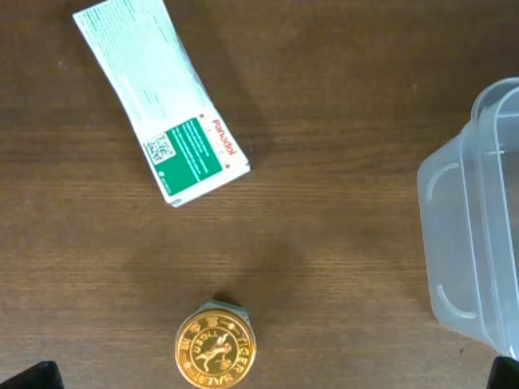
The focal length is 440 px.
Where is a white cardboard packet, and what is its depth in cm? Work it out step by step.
Position in the image: (193, 154)
Endpoints: (126, 110), (197, 75)
Span in pixels = sqrt((197 - 126)^2 + (110 - 75)^2) = 79 px
Actual span ≈ 4.4 cm
Distance from the camera = focal length * actual span / span in pixels = 440 * 4.4 / 79 = 24.5 cm
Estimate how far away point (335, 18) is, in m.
0.290
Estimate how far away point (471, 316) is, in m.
0.221
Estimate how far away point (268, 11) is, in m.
0.287
